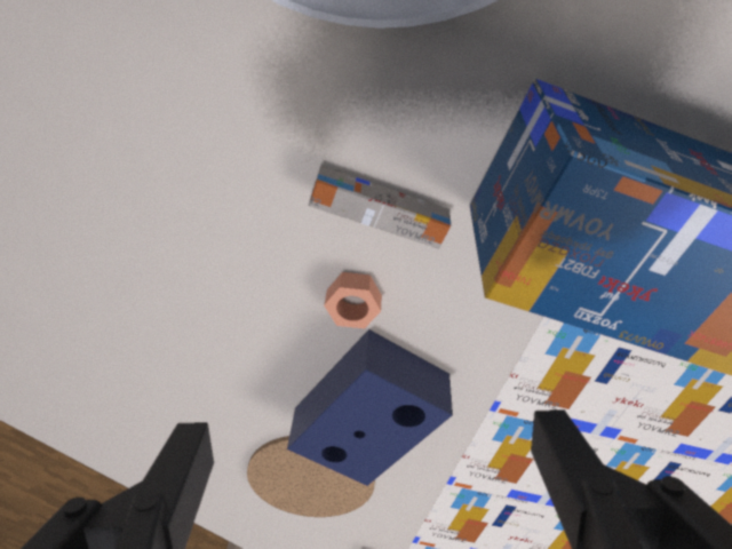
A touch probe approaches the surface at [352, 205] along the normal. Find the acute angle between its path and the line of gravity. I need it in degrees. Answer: 0°.
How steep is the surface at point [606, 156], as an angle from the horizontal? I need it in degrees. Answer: 90°.
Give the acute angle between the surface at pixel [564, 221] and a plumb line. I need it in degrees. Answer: 90°.
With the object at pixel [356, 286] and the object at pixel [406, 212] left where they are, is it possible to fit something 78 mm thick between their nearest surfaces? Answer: No.
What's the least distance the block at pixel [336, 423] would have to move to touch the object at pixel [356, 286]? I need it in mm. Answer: 12 mm.
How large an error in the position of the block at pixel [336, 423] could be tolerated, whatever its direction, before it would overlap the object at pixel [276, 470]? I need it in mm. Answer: 10 mm.
